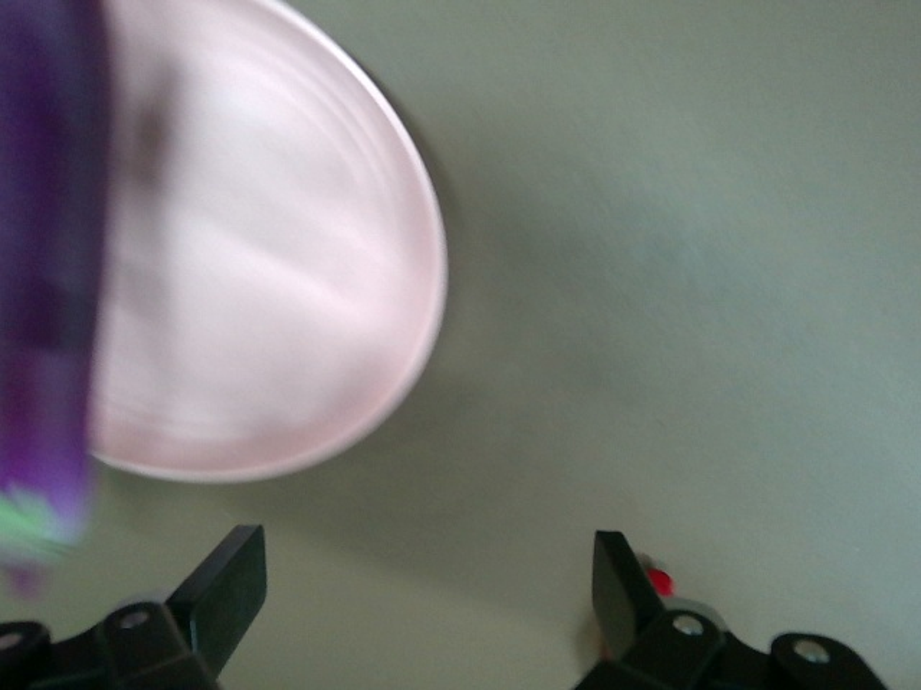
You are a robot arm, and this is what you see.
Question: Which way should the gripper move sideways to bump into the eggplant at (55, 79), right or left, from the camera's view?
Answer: left

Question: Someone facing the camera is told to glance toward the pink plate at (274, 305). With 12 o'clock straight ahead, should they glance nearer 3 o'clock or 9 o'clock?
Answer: 3 o'clock

